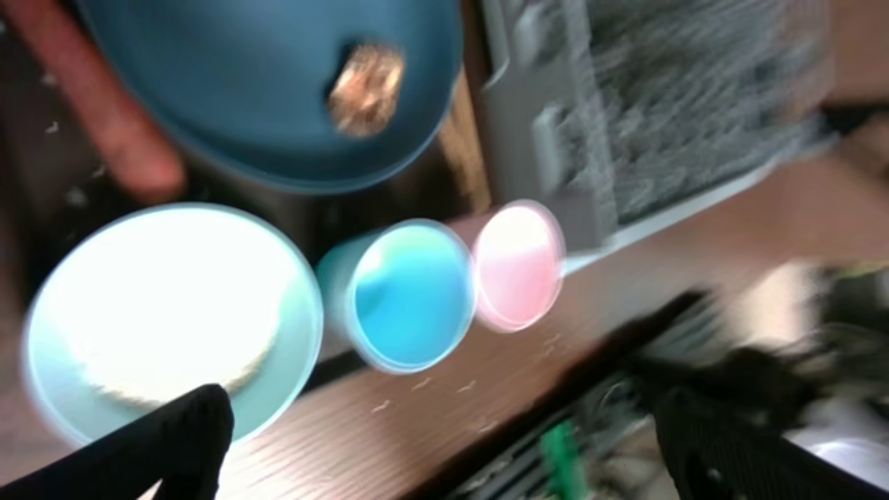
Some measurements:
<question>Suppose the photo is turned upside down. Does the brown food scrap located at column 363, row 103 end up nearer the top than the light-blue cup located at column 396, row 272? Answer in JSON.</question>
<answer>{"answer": "no"}</answer>
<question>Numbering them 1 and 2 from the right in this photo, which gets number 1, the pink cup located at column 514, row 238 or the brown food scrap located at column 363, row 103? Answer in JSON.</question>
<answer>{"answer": "the pink cup"}</answer>
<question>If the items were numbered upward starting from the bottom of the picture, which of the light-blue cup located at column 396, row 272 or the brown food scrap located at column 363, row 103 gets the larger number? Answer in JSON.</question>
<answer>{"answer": "the brown food scrap"}</answer>
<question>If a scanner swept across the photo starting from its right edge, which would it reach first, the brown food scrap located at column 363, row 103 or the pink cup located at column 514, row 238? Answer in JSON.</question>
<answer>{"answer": "the pink cup"}</answer>
